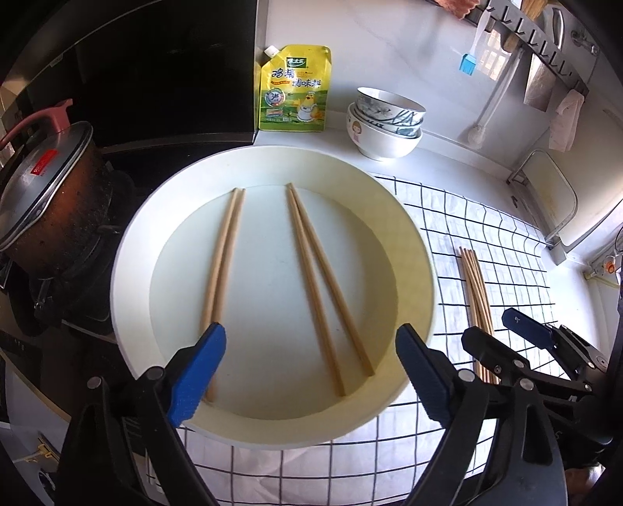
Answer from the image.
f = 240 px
I'd like the distance from the camera to the point at column 428, row 232. [meters] No need to be exact. About 0.32 m
the camera and the point at column 208, row 316 more than 0.5 m apart? No
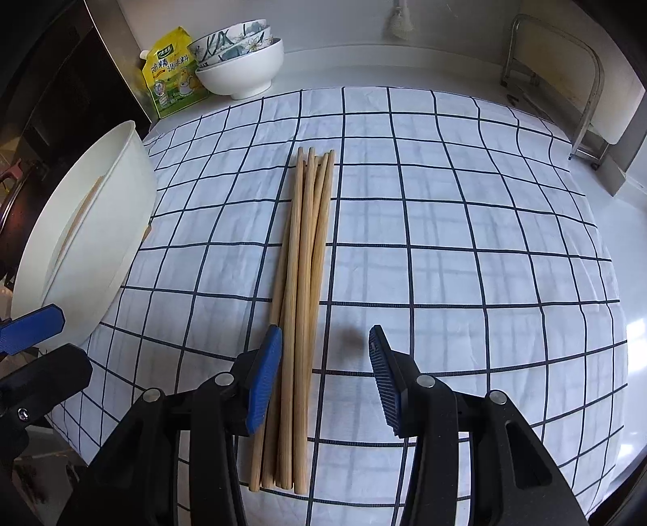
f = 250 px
I'd like the distance from the camera to the point at column 295, row 384. [meters] No need to be exact. About 0.12 m
the camera and the point at column 531, row 207 more than 0.1 m apart? Yes
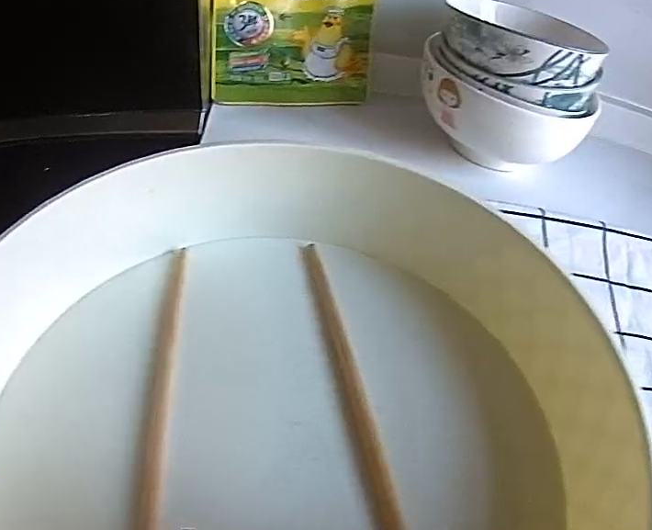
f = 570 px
I'd like the distance from the camera to the point at column 279, row 129. [meters] No need to be exact. About 0.42 m
the camera and the point at column 411, row 157 more than 0.2 m apart? Yes
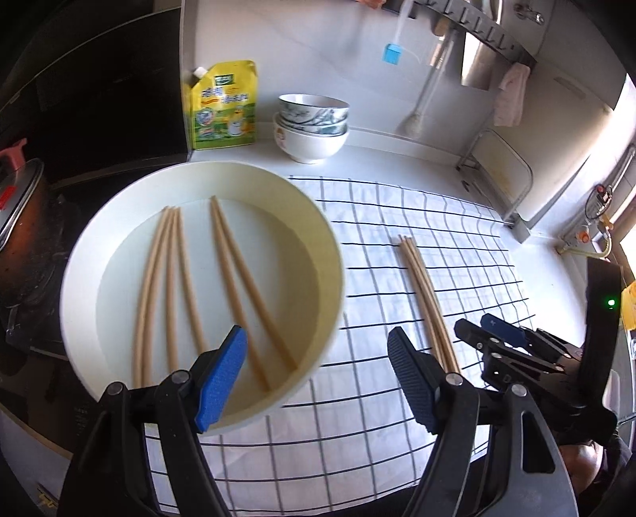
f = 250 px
I'd like the distance from the camera to the point at column 408, row 279. [meters] No need to be exact. About 0.32 m
the camera and the point at column 382, row 254 more than 0.6 m apart? No
